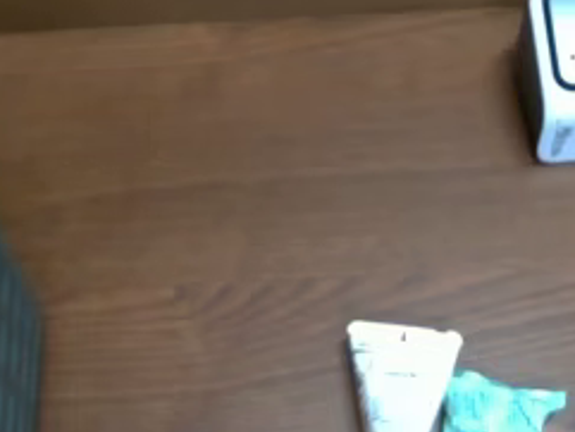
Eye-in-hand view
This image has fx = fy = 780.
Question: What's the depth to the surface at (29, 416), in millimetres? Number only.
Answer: 501

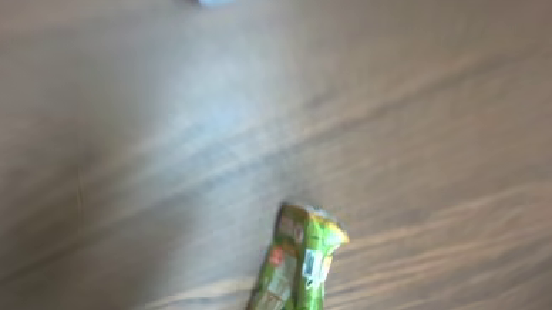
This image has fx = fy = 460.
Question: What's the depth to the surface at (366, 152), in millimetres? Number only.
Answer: 386

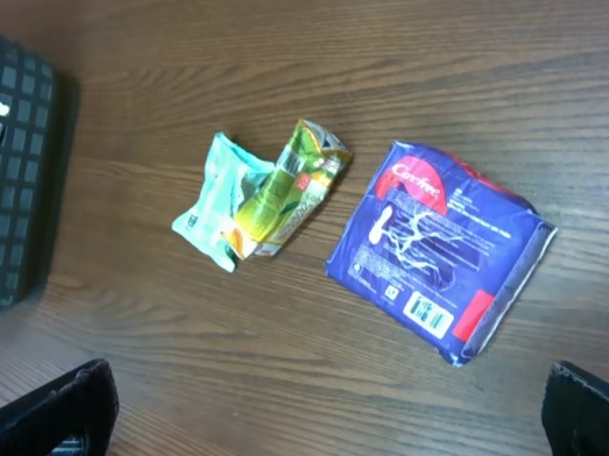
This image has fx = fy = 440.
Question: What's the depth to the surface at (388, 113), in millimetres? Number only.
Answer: 398

